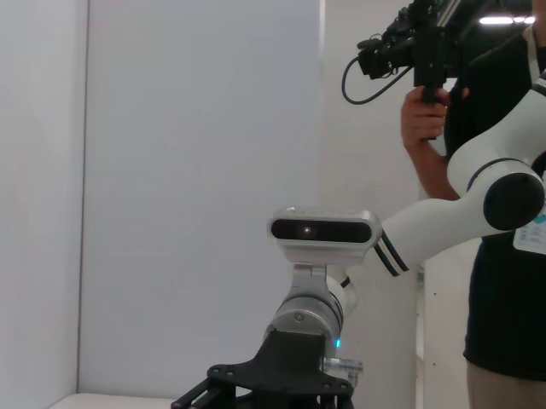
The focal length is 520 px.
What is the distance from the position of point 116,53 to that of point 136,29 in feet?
0.156

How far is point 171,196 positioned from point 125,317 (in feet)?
0.677

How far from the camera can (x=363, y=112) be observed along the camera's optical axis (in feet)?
4.460

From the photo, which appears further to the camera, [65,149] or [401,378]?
[401,378]

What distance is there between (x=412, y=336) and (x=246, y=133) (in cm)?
91.4

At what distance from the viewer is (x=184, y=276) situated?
2.660 feet

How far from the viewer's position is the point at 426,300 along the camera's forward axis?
1.523 m

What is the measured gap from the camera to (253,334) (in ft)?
2.619

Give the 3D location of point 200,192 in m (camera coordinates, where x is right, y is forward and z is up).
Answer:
(-0.103, 0.802, 0.023)

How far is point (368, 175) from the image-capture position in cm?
137.0

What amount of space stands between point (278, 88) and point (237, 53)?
0.269ft

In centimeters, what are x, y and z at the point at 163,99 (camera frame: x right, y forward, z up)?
(-16.1, 80.6, 16.7)

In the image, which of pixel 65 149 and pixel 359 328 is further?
pixel 359 328

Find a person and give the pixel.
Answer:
(505, 307)

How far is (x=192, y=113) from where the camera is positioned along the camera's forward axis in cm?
80.1

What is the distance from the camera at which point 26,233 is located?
27.66 inches

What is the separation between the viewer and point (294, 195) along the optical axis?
78.3 centimetres
